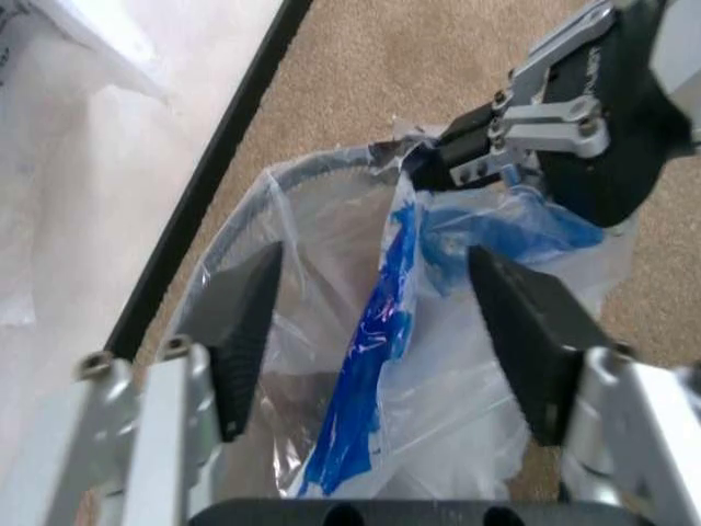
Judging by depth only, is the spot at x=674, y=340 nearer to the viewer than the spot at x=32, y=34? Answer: no
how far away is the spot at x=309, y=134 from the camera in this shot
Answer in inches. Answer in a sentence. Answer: Along the camera's viewing axis, the spot at x=309, y=134 is 22.0 inches out.
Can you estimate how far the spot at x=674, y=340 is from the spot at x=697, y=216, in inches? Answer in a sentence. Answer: Going straight from the spot at x=697, y=216 to the spot at x=674, y=340 covers 4.9 inches.
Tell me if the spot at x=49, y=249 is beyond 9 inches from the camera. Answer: yes
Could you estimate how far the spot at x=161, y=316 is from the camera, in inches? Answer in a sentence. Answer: The depth of the spot at x=161, y=316 is 20.5 inches.
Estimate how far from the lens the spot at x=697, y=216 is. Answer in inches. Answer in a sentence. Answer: From the lens, the spot at x=697, y=216 is about 17.0 inches away.
